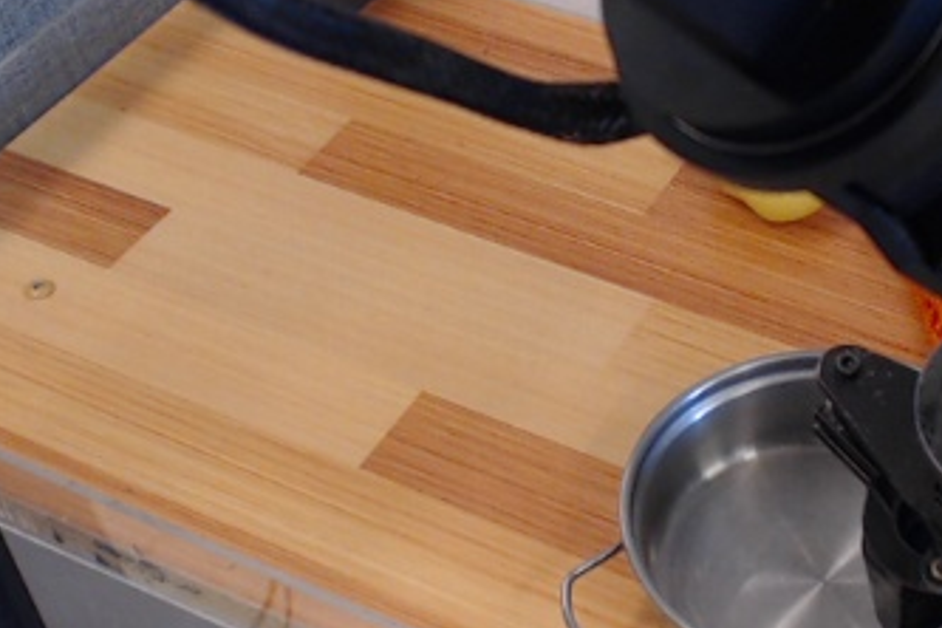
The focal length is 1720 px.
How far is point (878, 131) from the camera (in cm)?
17.2
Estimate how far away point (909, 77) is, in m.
0.171
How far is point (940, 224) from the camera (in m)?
0.217
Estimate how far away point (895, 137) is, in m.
0.174
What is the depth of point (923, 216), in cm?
21.3
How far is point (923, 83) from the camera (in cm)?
17.0
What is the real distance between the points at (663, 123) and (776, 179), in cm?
1.7
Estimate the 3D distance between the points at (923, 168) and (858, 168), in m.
0.030
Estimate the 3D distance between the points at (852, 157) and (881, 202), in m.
0.034
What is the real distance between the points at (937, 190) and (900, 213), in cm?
0.5
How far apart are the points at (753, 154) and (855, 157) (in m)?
0.014
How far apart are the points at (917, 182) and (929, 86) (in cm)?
3.7
